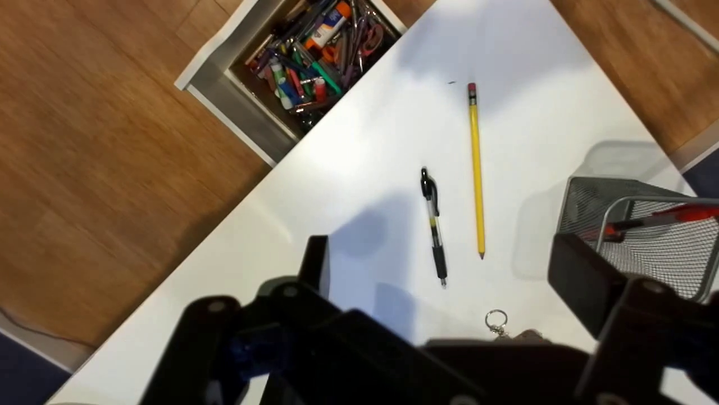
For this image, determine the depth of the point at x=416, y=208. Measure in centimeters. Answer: Approximately 43.8 centimeters
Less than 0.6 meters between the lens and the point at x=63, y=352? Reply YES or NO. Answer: NO
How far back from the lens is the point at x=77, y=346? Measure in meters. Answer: Approximately 1.447 meters
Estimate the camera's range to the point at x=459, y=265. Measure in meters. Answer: Approximately 0.458 meters
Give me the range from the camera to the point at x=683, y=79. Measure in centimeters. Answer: Approximately 100.1 centimeters
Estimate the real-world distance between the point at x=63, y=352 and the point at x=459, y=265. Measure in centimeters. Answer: Approximately 159.9 centimeters
